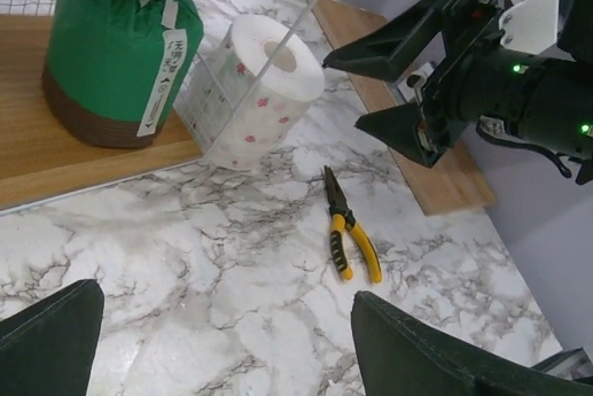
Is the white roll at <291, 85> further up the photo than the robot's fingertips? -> Yes.
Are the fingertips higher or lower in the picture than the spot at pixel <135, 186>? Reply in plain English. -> The fingertips are lower in the picture.
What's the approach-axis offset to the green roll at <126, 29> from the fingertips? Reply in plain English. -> Moving straight along its axis, the tool tip reaches the level of the green roll at <126, 29> after 23.6 cm.
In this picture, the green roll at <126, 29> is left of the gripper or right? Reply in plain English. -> For alignment with the green roll at <126, 29>, the direction of travel is left.
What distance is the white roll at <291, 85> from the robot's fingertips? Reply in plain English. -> The white roll at <291, 85> sits 32.3 cm from the gripper's fingertips.
